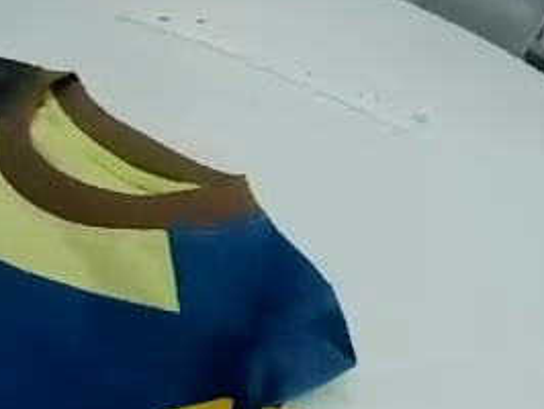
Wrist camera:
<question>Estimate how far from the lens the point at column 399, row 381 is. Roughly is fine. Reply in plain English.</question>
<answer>Depth: 14 cm.</answer>
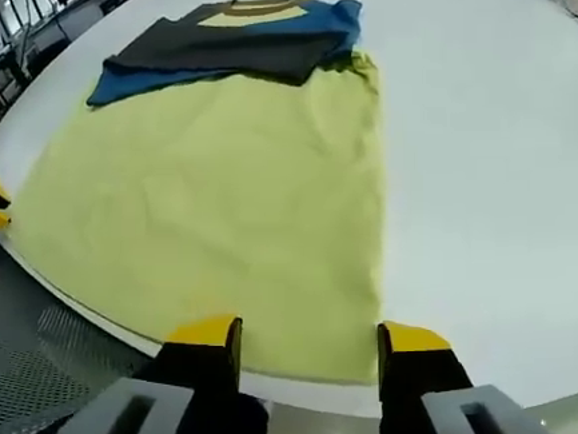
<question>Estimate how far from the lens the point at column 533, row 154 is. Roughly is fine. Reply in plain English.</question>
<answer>Depth: 16 cm.</answer>
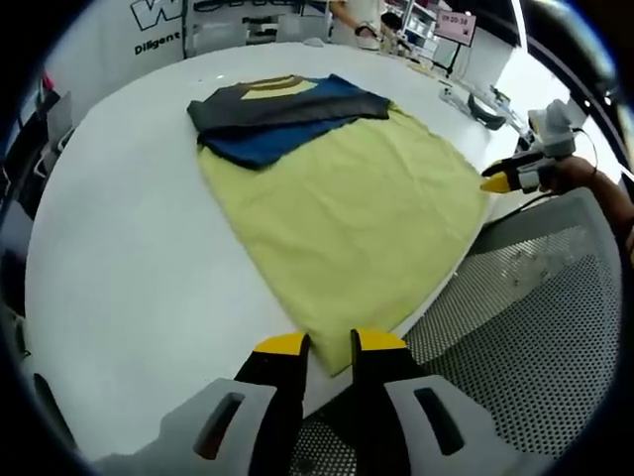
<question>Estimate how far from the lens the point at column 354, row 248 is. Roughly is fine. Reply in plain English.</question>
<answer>Depth: 16 cm.</answer>
